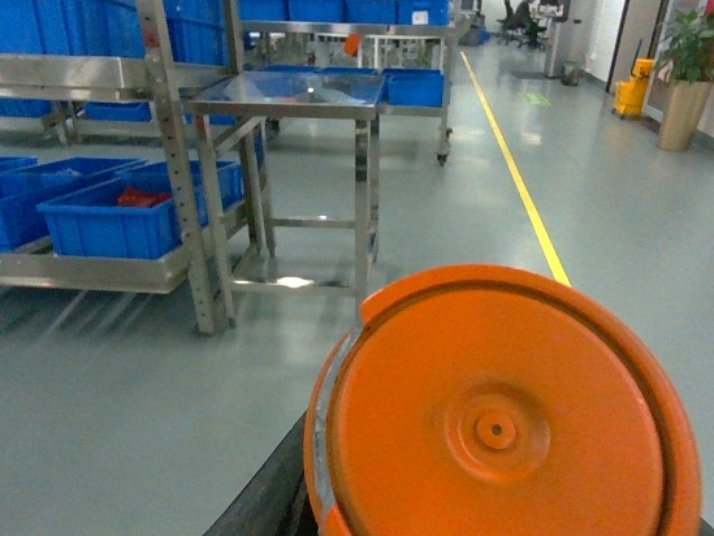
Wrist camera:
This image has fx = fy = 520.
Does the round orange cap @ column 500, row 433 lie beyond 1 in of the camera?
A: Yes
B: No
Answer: A
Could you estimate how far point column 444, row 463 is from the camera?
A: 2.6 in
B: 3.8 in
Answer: A
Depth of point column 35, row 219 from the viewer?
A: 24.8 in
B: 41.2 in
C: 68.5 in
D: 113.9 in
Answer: C
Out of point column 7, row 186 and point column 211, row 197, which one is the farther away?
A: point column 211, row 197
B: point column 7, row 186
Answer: B
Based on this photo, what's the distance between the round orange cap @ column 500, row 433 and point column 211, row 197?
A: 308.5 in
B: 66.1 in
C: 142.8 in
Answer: B
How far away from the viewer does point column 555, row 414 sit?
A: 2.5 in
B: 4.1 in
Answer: A
